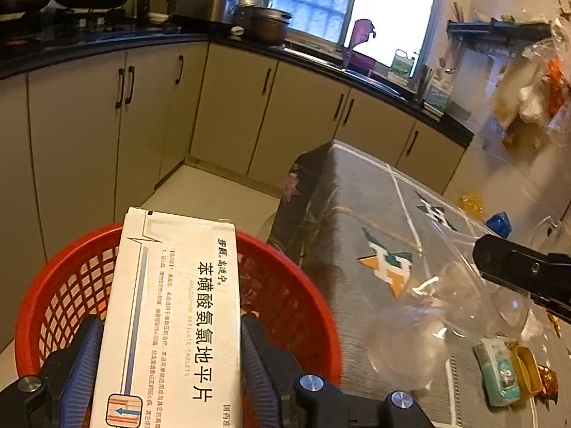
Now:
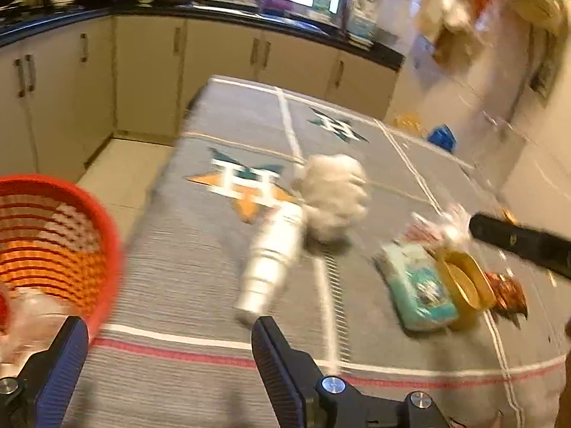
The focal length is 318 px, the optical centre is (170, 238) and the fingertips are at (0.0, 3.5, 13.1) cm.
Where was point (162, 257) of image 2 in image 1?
[358, 336]
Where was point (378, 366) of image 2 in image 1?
out of view
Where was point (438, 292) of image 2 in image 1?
[511, 378]
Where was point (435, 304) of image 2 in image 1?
[508, 387]
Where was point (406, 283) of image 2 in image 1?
[495, 370]
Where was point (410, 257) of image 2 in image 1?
[496, 349]
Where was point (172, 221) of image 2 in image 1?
[357, 302]
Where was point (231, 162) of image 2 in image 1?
[379, 245]
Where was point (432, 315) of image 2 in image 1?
[507, 395]
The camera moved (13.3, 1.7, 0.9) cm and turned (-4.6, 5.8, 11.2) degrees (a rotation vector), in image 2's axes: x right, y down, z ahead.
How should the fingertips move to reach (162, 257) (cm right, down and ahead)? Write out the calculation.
Same point in image 1: (358, 336)
Lens distortion: too large to triangulate
Depth by eye ≈ 20.5 cm
Right of the camera = (x - centre x) · depth / focal length = (162 - 170) · 20.5 / 318 = -0.5 cm
Down from the camera = (y - centre y) · depth / focal length = (257 - 238) · 20.5 / 318 = 1.2 cm
Offset = (right, down, depth) - fingertips = (-0.5, 1.2, 20.5) - (0.0, 3.5, 13.1) = (-0.5, -2.3, 7.4) cm
Between the fingers? no
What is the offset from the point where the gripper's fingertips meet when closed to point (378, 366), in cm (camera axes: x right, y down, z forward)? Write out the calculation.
Same point in image 1: out of view, so can't triangulate
Depth by eye ≈ 15.8 cm
Right of the camera ≈ 13.2 cm
Down from the camera ≈ 8.1 cm
Offset = (right, down, depth) - fingertips = (13.2, 8.1, 15.8) - (0.0, 3.5, 13.1) = (13.2, 4.6, 2.7) cm
Between the fingers? no
